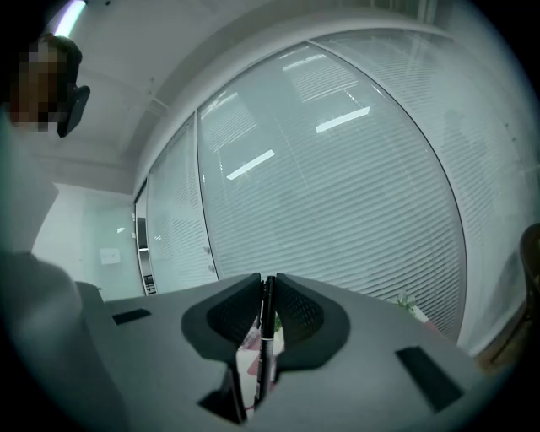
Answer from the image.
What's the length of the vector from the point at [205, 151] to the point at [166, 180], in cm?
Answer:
Approx. 58.8 cm.
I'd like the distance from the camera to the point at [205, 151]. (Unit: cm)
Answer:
Approx. 71.9 cm.
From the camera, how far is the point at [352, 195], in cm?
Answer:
Approx. 38.9 cm.
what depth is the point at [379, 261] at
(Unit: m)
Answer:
Approx. 0.332 m.
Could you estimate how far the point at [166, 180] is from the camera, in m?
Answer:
Approx. 0.953 m.
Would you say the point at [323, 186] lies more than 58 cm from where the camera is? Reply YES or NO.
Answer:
NO.
